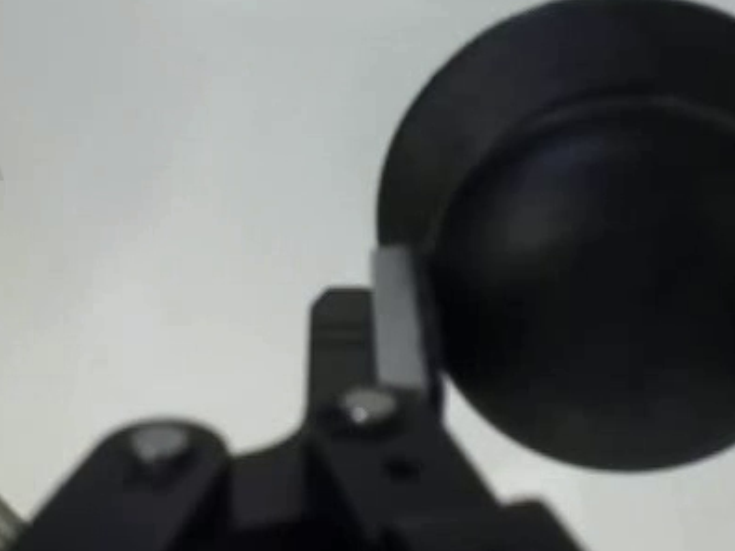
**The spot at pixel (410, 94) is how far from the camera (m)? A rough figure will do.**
around 0.36 metres

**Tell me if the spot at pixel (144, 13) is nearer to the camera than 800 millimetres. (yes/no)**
yes

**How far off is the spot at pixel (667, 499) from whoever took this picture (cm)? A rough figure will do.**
around 42 centimetres

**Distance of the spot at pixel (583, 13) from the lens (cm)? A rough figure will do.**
around 17 centimetres

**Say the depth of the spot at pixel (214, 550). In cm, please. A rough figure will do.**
around 11 centimetres

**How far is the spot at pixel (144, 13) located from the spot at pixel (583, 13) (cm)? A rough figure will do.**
around 21 centimetres

